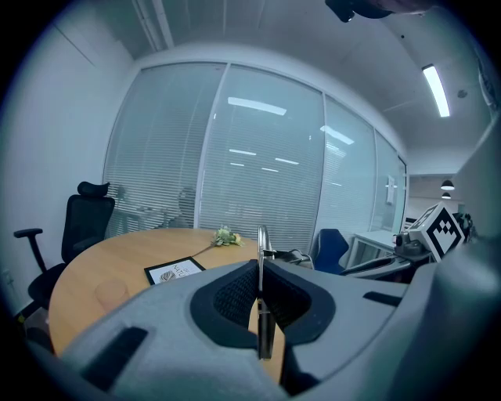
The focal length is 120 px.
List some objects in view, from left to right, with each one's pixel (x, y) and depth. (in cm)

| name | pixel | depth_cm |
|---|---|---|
| black framed sign | [186, 266] | 39.2 |
| blue chair | [332, 245] | 101.4 |

